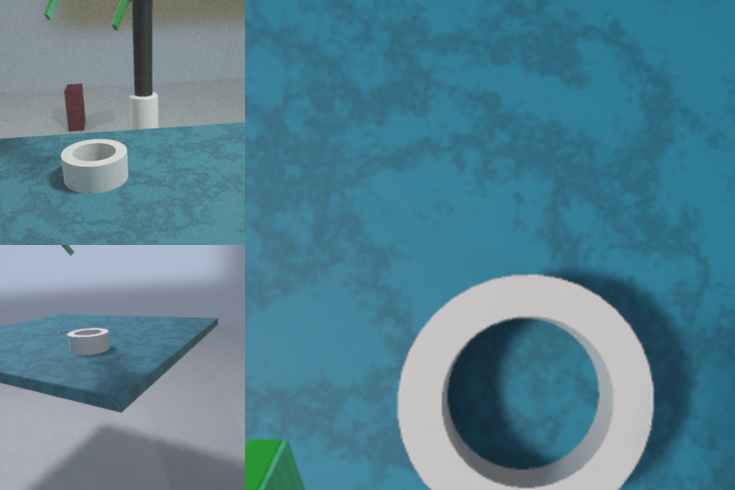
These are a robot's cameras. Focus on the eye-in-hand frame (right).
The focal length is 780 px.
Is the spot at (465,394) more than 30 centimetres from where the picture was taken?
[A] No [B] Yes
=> B
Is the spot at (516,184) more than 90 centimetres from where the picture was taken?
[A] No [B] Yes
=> A
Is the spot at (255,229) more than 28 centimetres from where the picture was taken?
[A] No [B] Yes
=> B
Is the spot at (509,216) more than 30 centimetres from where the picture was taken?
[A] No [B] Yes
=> B
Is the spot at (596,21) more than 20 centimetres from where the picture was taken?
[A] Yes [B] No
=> A
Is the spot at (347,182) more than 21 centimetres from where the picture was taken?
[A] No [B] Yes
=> B
